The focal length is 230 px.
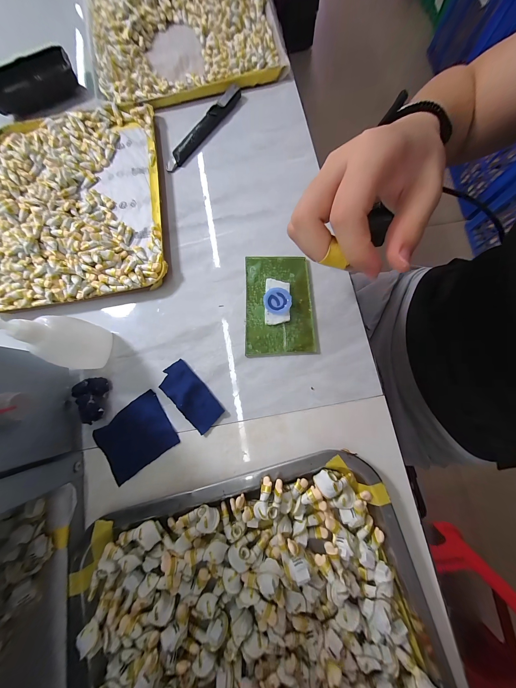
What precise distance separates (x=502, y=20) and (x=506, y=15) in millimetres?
16

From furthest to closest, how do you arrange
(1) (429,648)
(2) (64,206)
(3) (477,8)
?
1. (3) (477,8)
2. (2) (64,206)
3. (1) (429,648)

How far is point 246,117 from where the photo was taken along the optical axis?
0.28 meters

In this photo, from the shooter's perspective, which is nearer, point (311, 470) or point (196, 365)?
point (311, 470)

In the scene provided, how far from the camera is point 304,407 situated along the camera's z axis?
0.22 metres

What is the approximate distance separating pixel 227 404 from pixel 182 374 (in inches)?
2.08

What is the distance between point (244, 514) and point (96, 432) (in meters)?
0.16

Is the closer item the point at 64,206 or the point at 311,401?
the point at 311,401

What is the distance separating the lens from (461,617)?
0.75 meters

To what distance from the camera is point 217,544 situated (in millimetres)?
180

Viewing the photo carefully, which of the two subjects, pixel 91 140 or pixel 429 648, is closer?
pixel 429 648

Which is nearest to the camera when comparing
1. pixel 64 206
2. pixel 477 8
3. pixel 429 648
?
pixel 429 648

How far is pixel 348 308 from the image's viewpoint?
0.23 m

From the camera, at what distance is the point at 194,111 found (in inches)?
11.46

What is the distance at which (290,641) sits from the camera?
0.549 ft

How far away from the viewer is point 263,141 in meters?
0.27

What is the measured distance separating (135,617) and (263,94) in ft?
1.80

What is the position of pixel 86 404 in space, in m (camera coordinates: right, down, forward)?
(-0.153, 0.054, 0.206)

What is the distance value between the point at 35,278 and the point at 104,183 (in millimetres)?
135

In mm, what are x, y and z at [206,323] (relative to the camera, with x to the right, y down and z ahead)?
(-53, -21, 237)

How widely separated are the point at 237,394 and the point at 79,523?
17.2 cm

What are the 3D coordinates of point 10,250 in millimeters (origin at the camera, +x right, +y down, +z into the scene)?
(-256, -96, 238)

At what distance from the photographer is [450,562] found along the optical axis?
25.87 inches
